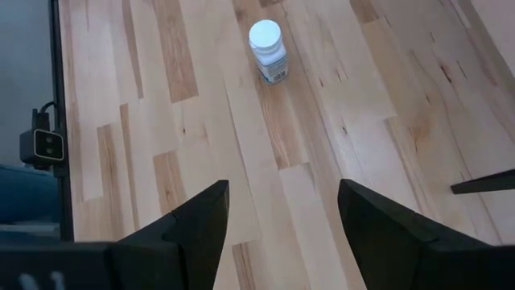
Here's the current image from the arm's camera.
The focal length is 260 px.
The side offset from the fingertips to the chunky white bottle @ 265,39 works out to 0.3 cm left.
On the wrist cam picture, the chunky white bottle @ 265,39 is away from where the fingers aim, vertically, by 6.8 cm up.
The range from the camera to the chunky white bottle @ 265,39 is 31.8 cm.
